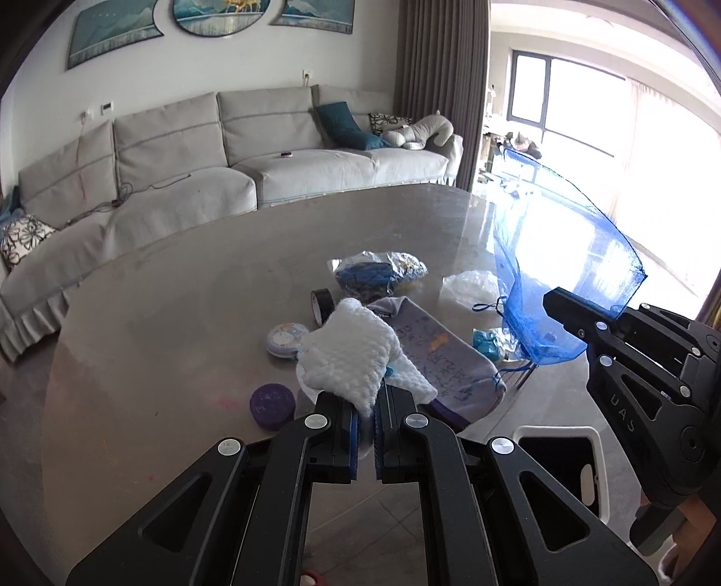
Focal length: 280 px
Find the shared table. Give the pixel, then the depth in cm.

(x=180, y=315), 34.6 cm

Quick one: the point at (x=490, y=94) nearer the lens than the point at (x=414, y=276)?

No.

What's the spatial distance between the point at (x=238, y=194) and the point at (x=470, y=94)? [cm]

204.9

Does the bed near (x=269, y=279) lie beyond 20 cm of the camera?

Not in frame.

